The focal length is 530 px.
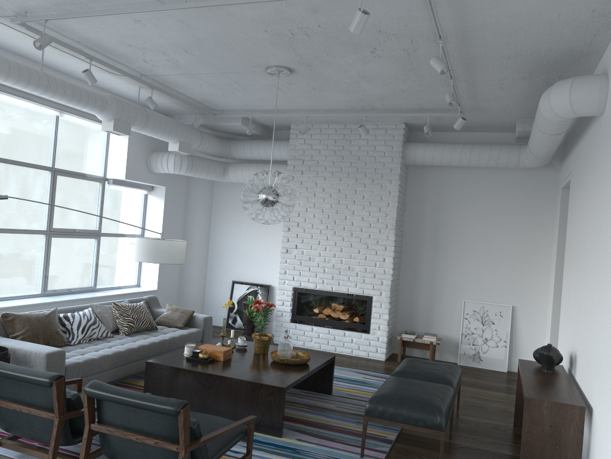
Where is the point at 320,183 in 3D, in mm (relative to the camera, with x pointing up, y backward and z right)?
(659, -7538, 208)

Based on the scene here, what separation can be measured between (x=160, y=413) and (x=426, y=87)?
4.14 meters

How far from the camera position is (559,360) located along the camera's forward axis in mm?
4578

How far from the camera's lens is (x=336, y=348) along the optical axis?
290 inches

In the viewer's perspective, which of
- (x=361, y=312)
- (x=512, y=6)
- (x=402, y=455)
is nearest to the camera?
(x=512, y=6)

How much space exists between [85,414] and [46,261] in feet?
13.3

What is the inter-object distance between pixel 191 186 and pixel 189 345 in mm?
4245

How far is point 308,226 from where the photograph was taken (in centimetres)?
757

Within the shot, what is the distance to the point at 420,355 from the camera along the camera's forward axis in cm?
753

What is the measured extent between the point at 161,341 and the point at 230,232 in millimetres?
3396

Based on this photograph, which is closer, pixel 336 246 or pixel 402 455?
pixel 402 455

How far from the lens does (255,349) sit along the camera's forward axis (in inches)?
205

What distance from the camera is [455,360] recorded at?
24.2 feet

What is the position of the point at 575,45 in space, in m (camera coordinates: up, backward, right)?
(1.41, -4.06, 2.07)

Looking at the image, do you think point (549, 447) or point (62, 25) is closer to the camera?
point (549, 447)

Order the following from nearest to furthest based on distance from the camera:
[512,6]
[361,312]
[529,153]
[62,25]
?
[512,6]
[62,25]
[529,153]
[361,312]

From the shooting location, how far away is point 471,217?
7370mm

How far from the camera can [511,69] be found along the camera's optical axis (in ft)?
15.5

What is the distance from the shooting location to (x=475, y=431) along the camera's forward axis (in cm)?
468

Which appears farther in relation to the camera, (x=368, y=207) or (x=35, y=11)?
(x=368, y=207)

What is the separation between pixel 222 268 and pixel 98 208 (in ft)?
45.0

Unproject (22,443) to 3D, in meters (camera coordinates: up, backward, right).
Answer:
(-1.48, -3.66, -1.96)

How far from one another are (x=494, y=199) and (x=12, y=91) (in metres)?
6.07
